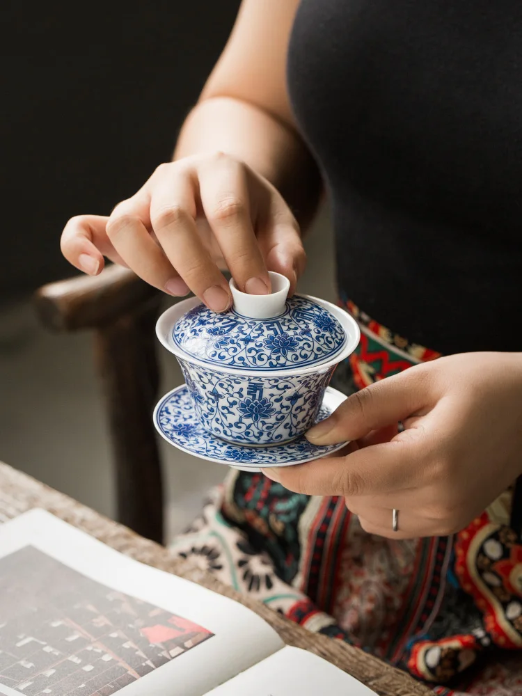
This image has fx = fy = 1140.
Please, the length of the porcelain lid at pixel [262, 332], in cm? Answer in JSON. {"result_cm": 8.8}
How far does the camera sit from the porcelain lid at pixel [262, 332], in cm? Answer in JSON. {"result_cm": 58.1}
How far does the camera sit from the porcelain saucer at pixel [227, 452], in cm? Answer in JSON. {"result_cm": 59.9}
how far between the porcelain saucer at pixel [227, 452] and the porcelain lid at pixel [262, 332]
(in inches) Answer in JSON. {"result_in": 2.7}
